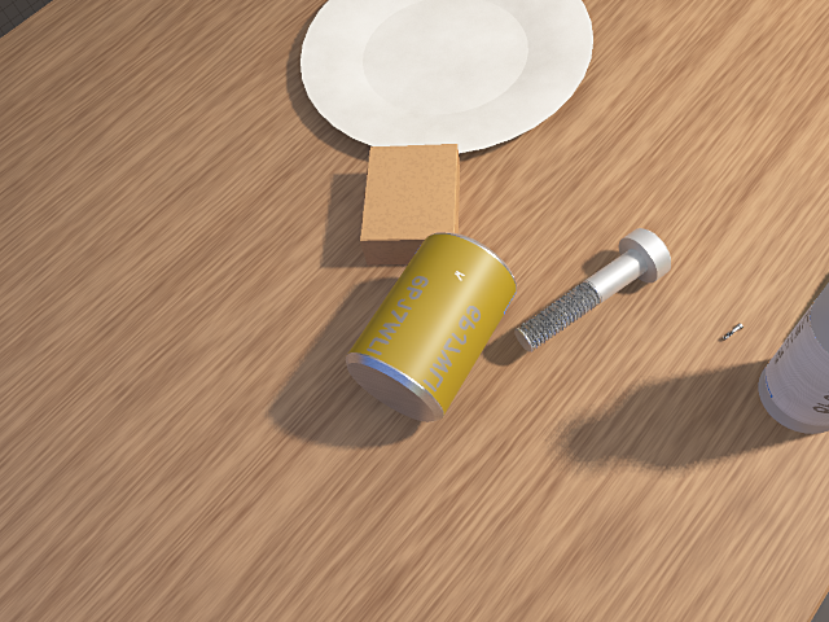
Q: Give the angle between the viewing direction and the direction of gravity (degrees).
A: 29
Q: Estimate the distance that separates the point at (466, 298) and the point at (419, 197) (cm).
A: 11.9
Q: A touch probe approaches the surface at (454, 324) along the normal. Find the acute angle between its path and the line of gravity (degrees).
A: 36
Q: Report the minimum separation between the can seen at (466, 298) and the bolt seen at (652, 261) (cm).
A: 1.2
